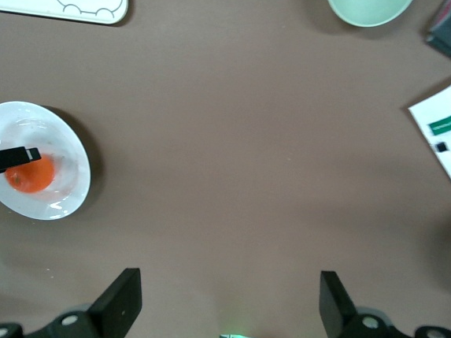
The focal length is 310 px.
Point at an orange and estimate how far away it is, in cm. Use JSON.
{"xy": [29, 177], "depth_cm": 54.0}
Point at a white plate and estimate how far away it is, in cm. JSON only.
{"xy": [27, 125], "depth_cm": 55.6}
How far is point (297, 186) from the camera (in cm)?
54.7
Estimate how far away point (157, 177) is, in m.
0.571
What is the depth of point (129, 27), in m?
0.498
